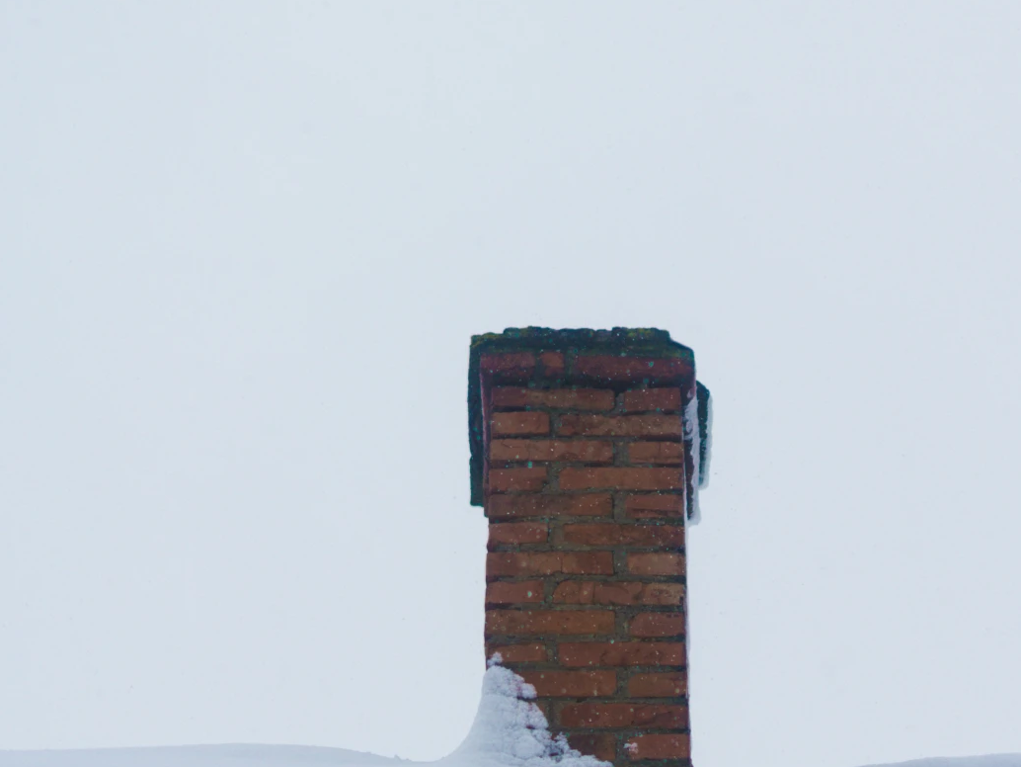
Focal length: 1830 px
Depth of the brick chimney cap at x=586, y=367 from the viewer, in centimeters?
430.6 cm

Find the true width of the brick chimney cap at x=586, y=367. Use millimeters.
560 mm

